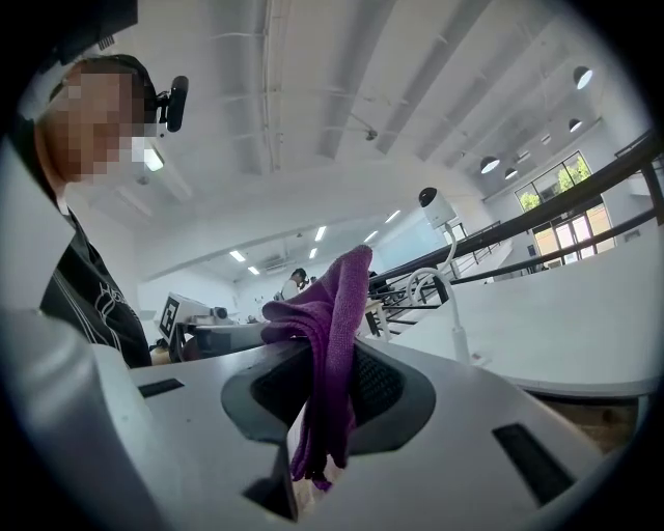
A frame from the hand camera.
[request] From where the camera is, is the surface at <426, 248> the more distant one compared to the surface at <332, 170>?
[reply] Yes
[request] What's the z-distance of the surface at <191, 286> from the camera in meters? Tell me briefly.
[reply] Maybe 3.93 m.
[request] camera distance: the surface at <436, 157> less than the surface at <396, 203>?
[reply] No
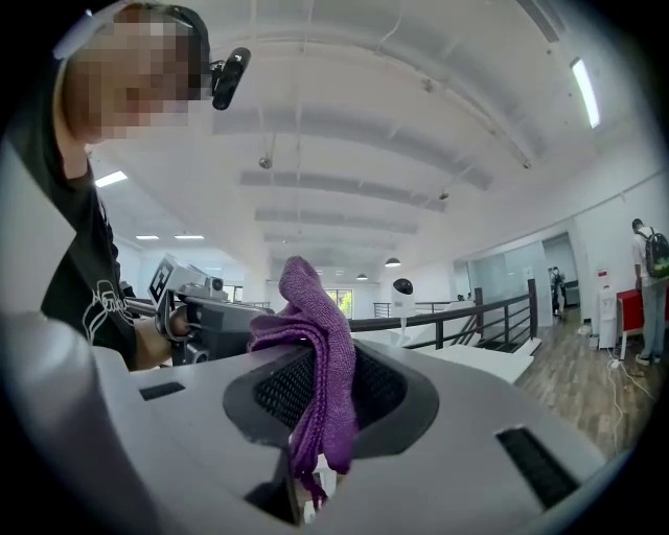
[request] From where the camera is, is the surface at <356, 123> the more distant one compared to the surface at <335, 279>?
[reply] No
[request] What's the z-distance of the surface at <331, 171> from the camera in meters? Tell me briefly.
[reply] Maybe 3.29 m.
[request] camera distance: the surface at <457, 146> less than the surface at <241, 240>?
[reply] Yes
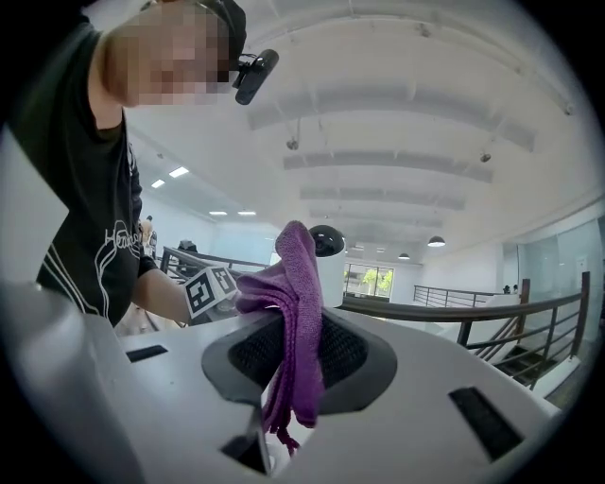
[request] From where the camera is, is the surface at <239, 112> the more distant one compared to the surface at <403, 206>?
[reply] No
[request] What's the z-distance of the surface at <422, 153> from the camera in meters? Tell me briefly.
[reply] Maybe 2.40 m.
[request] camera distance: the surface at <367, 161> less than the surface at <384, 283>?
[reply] Yes
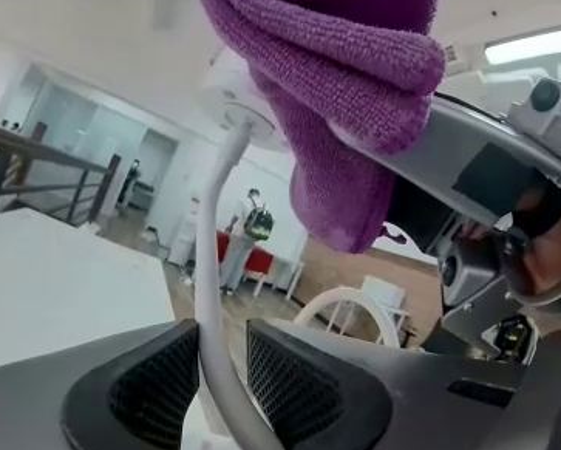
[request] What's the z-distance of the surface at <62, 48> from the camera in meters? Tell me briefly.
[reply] Maybe 2.21 m.
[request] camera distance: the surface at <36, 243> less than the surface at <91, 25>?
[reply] Yes
